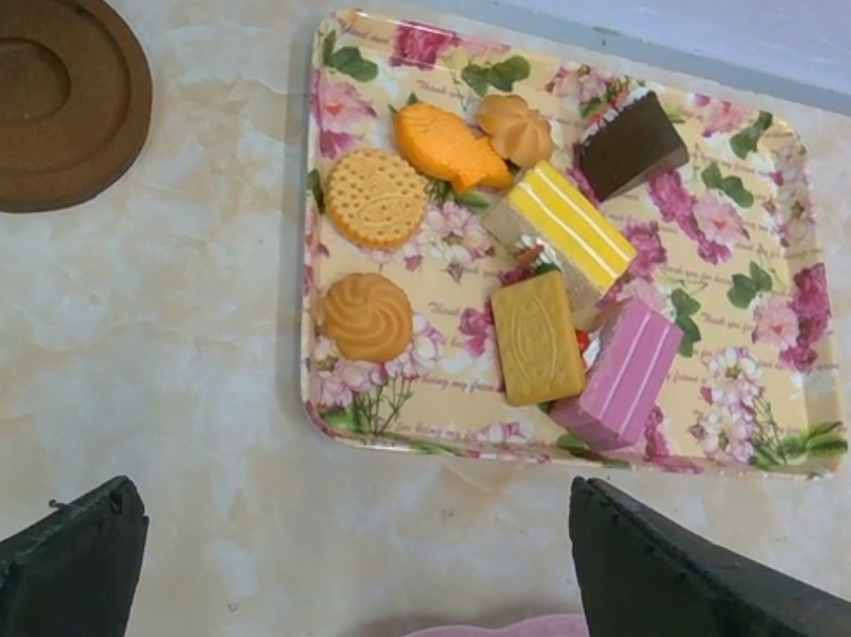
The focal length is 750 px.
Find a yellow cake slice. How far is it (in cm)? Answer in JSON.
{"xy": [545, 216], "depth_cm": 34.7}
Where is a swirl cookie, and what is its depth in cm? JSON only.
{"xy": [366, 308], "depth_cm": 32.6}
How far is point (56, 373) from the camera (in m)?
0.298
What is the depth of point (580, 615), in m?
0.316
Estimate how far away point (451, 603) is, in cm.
32.4
